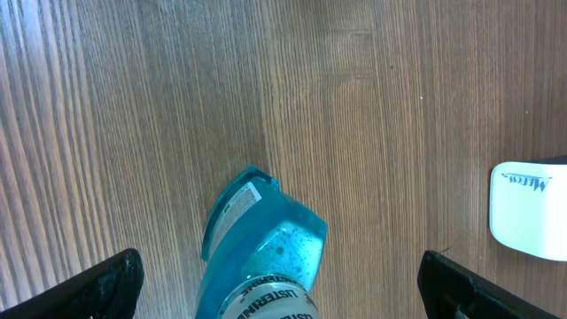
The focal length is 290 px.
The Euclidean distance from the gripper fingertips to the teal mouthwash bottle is 1.4 centimetres.
